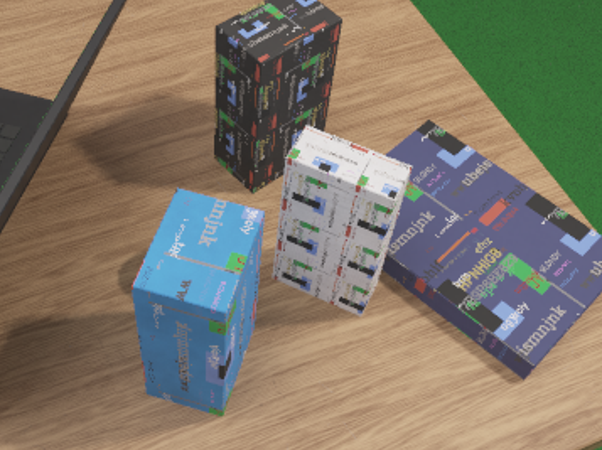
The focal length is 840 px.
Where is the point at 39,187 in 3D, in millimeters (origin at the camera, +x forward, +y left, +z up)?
(805, 254, 36)

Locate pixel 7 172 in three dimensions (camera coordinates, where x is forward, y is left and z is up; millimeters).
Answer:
(797, 283, 50)

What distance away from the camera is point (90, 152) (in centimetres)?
83.7

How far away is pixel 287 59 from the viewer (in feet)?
2.337

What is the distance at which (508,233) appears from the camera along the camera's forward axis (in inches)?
30.96

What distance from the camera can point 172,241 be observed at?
57.7 centimetres

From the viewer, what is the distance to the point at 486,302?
73.7 cm

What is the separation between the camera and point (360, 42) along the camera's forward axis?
972mm

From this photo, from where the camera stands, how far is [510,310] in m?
0.734

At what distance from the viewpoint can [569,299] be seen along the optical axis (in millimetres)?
747
